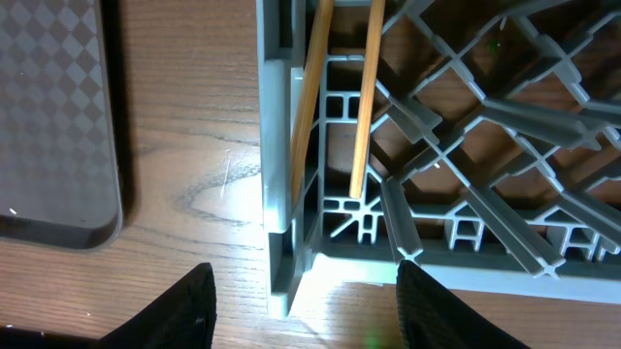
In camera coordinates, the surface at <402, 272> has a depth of 3.6 inches.
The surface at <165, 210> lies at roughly 9.8 inches from the camera.
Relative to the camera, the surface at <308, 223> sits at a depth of 7.6 inches.
